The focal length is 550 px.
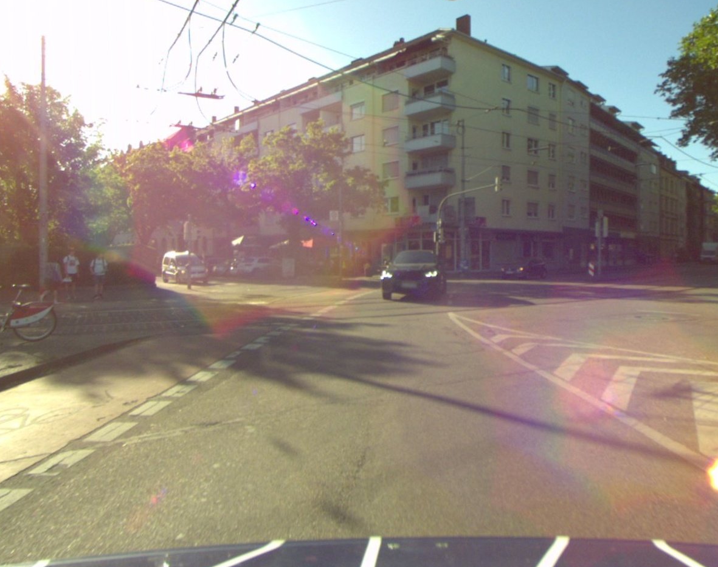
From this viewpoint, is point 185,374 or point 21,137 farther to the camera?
point 21,137

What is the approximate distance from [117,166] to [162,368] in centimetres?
5605

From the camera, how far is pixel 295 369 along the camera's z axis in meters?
7.90

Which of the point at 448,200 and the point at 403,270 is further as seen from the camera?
the point at 448,200

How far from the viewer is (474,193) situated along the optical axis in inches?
1432

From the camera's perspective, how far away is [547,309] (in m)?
11.1

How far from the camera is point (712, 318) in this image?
9.31m

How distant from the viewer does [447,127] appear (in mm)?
38067

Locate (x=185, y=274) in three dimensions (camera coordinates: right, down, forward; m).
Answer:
(-9.76, -0.57, 31.83)

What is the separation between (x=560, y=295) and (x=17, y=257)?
2129 centimetres

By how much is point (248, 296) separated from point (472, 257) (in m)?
23.7

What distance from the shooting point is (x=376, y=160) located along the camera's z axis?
4292 centimetres

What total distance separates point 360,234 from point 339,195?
33.9ft

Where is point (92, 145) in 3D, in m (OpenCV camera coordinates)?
(-14.15, -7.39, 29.78)

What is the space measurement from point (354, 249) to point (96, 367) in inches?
1545

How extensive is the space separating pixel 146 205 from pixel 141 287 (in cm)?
2463

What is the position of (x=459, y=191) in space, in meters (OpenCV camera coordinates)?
(7.50, -6.75, 39.78)

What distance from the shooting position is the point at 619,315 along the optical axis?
10.1 m

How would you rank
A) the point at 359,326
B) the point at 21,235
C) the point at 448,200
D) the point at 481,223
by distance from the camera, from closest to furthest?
the point at 359,326 → the point at 21,235 → the point at 448,200 → the point at 481,223

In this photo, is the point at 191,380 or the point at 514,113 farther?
the point at 514,113

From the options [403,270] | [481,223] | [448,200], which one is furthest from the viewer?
[481,223]

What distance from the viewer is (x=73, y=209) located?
2926 cm

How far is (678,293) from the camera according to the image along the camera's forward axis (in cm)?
1437
